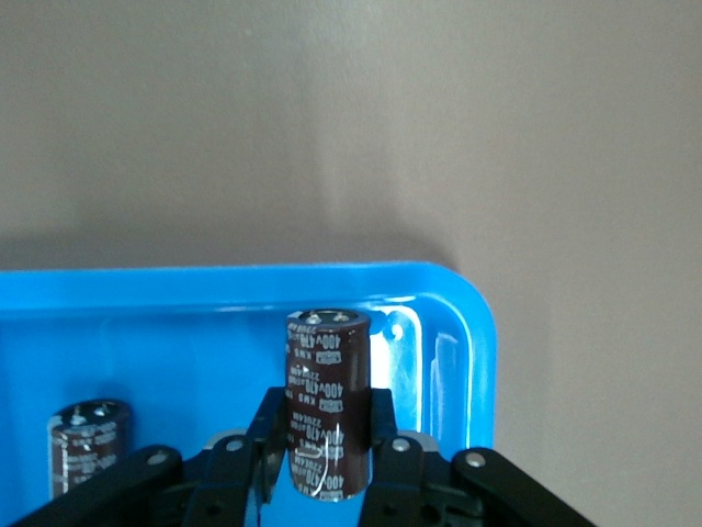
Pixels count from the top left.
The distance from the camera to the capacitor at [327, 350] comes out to 13.4 centimeters.
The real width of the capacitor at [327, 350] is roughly 2.8 centimeters.
